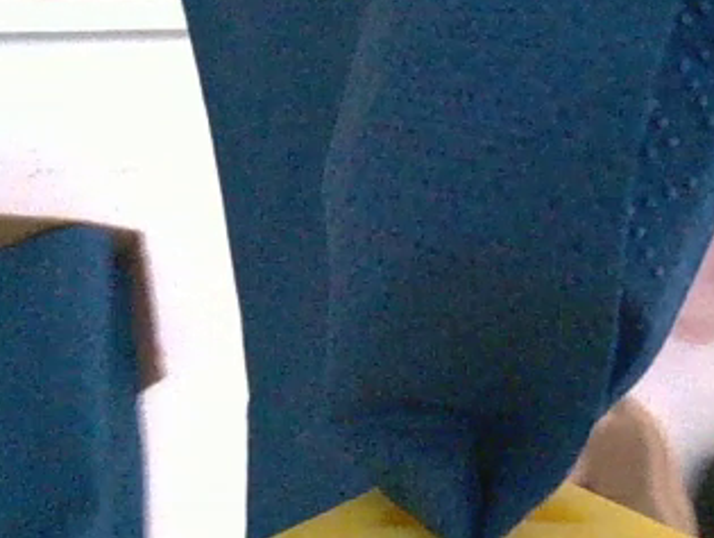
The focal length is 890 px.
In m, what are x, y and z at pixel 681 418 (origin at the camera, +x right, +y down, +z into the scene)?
(0.198, 0.092, 0.535)

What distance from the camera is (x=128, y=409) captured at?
1.217 ft

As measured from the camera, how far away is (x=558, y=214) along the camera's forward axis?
67 mm

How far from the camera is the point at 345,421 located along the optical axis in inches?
3.23

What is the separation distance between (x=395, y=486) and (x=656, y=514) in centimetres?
38.9

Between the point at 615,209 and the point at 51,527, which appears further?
the point at 51,527

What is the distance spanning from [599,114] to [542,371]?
0.021 meters

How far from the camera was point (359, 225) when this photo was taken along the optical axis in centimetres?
7.6

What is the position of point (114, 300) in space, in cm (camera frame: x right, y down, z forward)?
(-9.5, 1.2, 36.8)

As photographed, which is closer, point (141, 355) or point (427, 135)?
point (427, 135)

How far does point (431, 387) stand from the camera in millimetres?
77

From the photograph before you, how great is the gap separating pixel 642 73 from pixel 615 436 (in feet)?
1.328

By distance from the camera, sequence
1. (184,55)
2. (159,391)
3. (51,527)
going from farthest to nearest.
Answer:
1. (184,55)
2. (159,391)
3. (51,527)

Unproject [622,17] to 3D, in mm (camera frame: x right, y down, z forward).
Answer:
(19, -18, 62)

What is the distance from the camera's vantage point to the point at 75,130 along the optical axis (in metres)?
0.444

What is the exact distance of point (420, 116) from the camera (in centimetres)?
7.1

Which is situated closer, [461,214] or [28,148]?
[461,214]

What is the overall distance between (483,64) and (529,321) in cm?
2.1

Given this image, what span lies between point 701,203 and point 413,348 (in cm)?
2.7

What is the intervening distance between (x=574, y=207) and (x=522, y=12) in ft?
0.050

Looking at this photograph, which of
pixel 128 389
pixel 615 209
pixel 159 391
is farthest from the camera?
pixel 159 391

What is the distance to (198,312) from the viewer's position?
44.2 cm

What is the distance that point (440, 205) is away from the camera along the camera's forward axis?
71 mm
